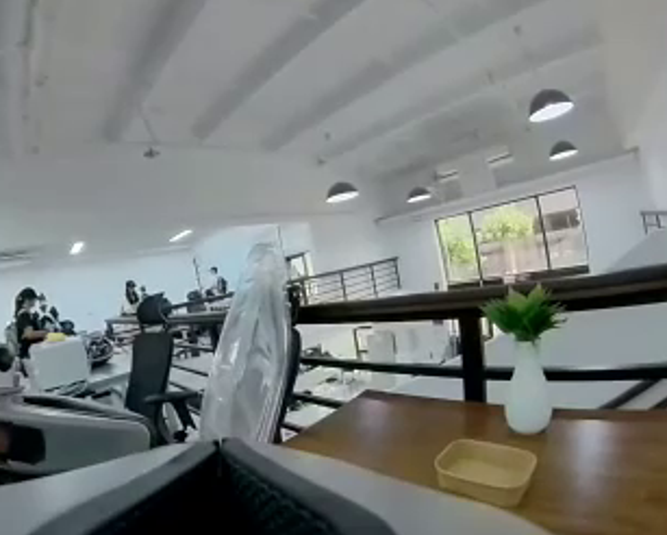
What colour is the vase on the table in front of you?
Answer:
White
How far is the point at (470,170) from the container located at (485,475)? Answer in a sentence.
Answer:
The container located at (485,475) lies at a distance from the point at (470,170) of about 721 centimetres.
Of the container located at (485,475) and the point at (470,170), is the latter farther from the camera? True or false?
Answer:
true
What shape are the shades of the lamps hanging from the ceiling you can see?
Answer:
The lamp shades are dome-shaped, like upside-down bowls.
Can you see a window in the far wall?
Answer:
Yes, there is a large window in the far wall with greenery visible outside.
